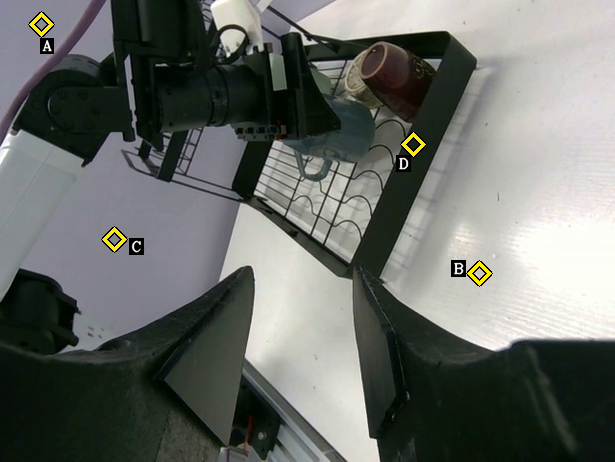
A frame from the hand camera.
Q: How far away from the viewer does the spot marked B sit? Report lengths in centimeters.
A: Roughly 37.3 centimetres from the viewpoint.
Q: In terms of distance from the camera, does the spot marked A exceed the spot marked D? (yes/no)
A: yes
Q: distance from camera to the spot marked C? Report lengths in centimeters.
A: Its depth is about 75.7 centimetres.
